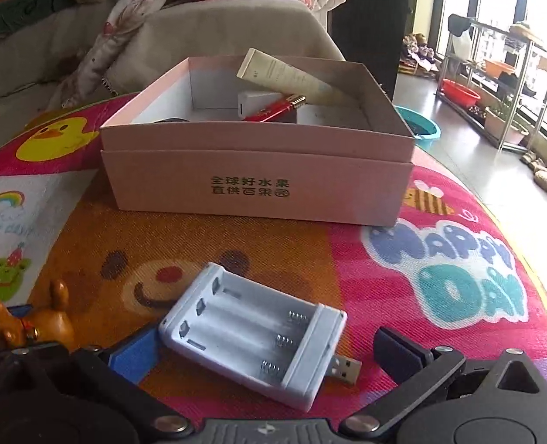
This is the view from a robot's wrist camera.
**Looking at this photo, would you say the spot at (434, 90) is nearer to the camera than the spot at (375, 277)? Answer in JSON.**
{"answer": false}

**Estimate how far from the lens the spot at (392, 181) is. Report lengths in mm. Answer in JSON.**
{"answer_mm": 193}

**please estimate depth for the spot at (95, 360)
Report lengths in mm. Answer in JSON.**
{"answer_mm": 82}

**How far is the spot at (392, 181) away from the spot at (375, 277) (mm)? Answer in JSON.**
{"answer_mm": 60}

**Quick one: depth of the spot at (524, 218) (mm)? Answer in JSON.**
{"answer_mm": 1178}

